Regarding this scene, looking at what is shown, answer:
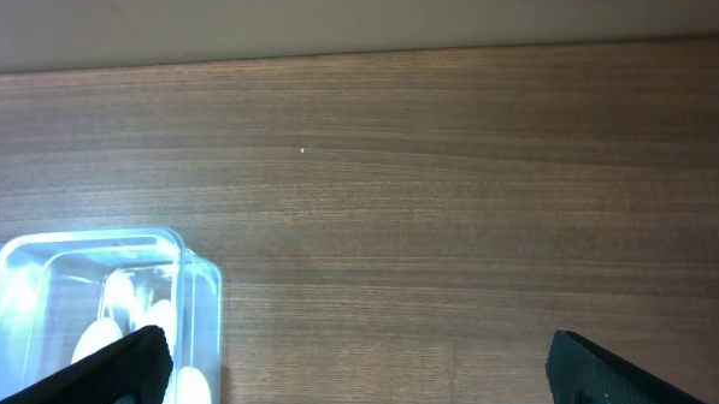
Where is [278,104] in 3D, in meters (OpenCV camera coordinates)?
(-0.081, -0.099, 0.395)

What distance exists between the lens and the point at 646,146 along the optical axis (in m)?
0.370

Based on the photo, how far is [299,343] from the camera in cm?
33.1

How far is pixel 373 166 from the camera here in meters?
0.373

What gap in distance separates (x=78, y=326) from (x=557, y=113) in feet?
1.593

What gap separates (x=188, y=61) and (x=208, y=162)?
12.1 cm

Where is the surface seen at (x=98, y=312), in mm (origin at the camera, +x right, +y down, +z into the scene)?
(-232, 98, 343)

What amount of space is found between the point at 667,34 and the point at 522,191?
0.234 metres

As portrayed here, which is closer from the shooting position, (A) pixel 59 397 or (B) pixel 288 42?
(A) pixel 59 397

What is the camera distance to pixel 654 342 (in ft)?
1.055

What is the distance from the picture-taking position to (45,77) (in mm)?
413

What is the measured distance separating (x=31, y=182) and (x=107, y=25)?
0.171 m

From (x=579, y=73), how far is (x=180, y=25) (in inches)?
15.60

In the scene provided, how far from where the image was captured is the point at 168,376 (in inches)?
3.73

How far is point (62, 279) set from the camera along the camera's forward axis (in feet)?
1.154

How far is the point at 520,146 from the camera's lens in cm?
37.4

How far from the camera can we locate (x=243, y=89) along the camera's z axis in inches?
15.79

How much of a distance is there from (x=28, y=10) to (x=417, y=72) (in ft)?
1.190

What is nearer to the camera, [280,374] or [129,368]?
[129,368]

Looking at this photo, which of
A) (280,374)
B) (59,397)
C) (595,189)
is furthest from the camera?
(595,189)

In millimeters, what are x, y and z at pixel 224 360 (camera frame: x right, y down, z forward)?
(-114, 135, 329)

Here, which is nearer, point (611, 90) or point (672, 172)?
point (672, 172)

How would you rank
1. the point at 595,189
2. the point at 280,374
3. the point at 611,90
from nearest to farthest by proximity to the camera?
the point at 280,374 → the point at 595,189 → the point at 611,90
